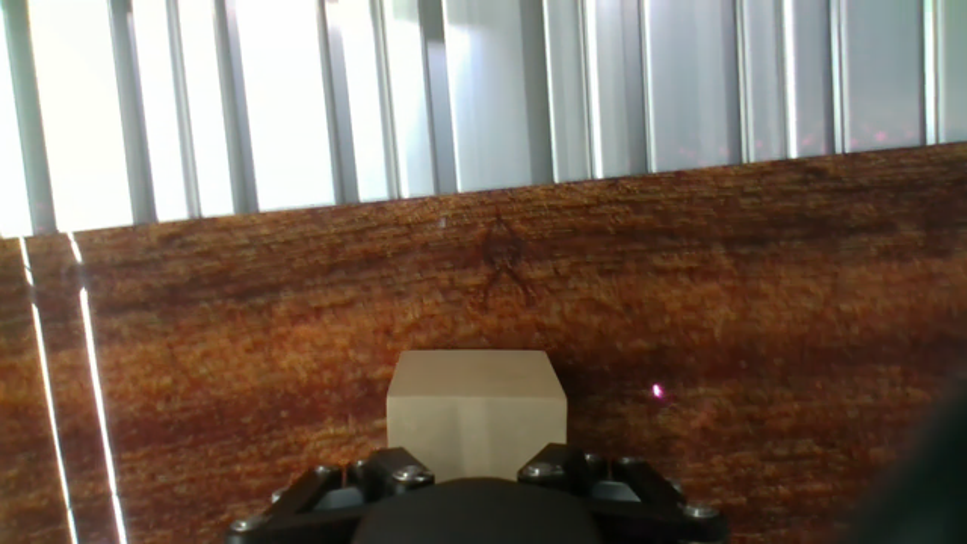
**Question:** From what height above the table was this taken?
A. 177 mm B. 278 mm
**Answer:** B

